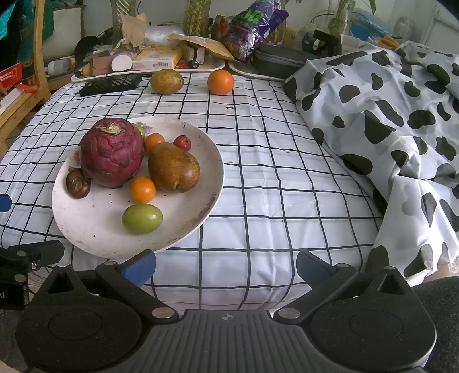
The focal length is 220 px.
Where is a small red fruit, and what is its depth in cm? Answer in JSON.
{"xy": [182, 143], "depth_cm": 25.3}
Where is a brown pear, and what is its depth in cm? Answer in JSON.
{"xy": [173, 168], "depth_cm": 20.8}
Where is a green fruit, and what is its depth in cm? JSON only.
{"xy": [142, 219], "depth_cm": 18.7}
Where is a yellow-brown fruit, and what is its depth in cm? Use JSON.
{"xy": [167, 81], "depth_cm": 34.1}
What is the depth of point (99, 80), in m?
0.389
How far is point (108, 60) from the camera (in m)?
0.392
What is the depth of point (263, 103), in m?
0.385
